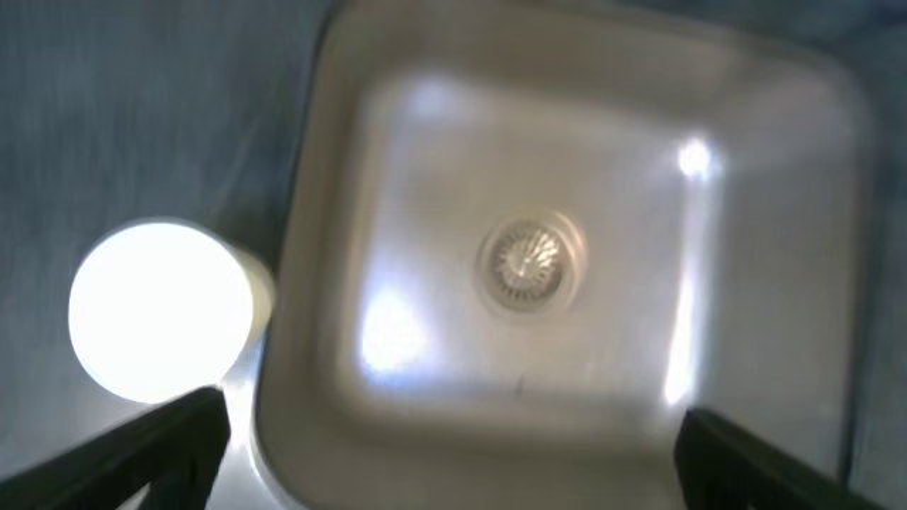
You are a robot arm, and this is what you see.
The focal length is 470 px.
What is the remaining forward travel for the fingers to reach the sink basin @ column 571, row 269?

The remaining forward travel before the fingers are even with the sink basin @ column 571, row 269 is 20.0 cm.

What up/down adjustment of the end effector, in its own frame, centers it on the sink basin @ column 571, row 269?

In the tool frame, the vertical correction needed to align with the sink basin @ column 571, row 269 is 8.0 cm down.

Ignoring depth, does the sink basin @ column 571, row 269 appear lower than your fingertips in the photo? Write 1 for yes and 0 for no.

0.

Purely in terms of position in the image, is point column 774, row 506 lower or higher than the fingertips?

In the image, point column 774, row 506 appears lower than the fingertips.

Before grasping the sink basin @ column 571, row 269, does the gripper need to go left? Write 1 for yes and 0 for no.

0

